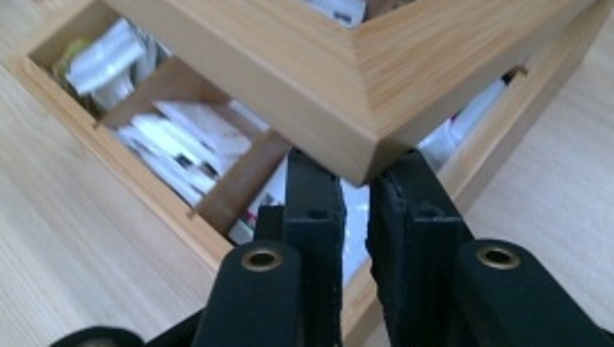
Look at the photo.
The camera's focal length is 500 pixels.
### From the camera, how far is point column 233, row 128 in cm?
26.3 centimeters

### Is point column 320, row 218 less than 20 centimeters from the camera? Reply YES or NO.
YES

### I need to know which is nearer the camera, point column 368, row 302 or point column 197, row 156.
point column 368, row 302

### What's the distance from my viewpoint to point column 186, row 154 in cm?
22.9 centimeters

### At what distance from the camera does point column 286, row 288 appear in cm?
6.5 centimeters

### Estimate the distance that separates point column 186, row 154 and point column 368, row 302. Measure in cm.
10.6 centimeters

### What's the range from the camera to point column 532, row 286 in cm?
6.4 centimeters

